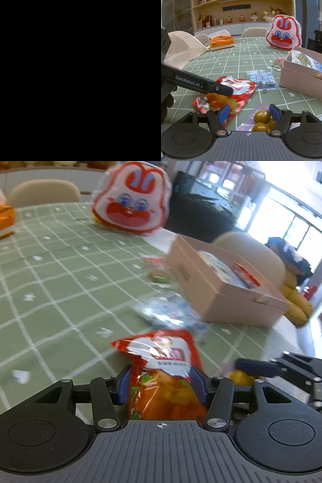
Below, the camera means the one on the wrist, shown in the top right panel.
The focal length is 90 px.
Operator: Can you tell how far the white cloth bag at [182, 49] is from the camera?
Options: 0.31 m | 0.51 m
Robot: 0.51 m
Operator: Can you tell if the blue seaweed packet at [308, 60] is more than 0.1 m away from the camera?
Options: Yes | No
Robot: Yes
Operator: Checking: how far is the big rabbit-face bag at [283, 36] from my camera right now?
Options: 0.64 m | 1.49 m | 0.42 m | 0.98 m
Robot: 0.42 m
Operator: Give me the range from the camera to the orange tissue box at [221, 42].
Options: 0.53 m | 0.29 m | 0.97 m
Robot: 0.53 m
